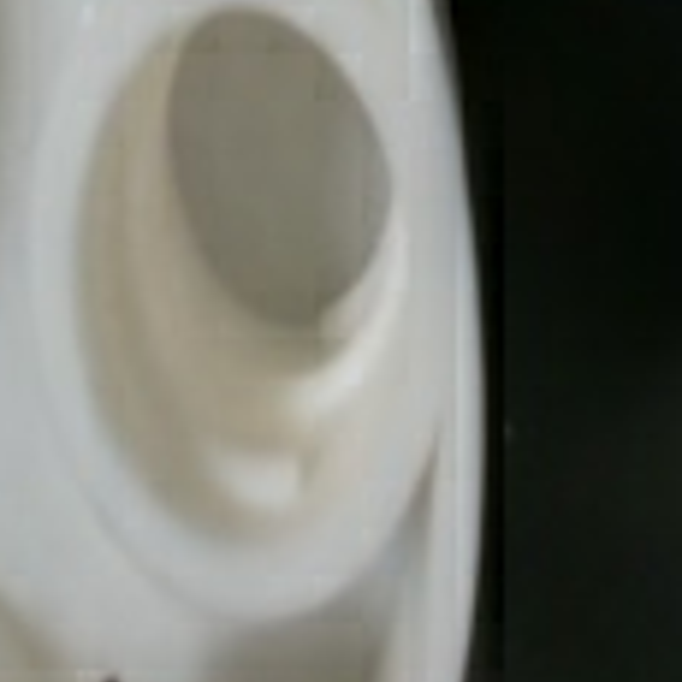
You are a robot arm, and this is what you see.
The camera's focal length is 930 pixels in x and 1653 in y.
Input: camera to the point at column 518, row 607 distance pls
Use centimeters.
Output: 11.4 cm.
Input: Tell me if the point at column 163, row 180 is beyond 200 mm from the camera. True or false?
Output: False.
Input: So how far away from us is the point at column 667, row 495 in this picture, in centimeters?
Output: 11.0 cm.
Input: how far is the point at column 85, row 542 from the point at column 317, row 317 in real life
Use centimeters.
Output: 3.1 cm.
